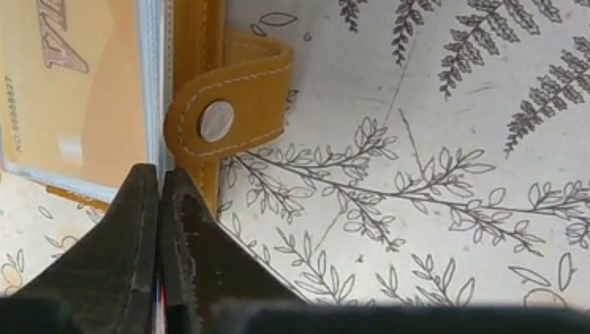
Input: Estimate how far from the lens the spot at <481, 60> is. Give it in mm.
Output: 157 millimeters.
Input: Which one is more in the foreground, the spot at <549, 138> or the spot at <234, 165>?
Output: The spot at <549, 138>.
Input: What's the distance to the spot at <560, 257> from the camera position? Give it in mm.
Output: 170 millimeters.
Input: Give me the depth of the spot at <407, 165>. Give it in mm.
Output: 173 millimeters.
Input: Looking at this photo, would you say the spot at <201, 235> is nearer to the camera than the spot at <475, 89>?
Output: Yes.
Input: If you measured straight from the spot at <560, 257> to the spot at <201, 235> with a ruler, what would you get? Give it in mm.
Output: 100 millimeters.
